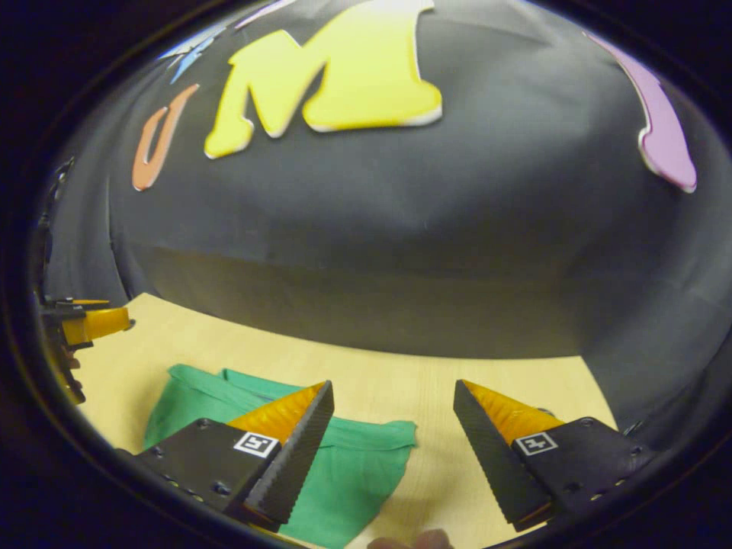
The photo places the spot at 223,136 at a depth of 24.8 centimetres.
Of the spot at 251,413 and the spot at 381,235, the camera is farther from the spot at 381,235.
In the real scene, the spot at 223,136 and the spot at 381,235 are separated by 28.9 centimetres, point to point.
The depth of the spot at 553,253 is 19.7 centimetres.
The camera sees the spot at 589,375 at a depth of 24.2 centimetres.
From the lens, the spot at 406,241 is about 23.5 centimetres away.
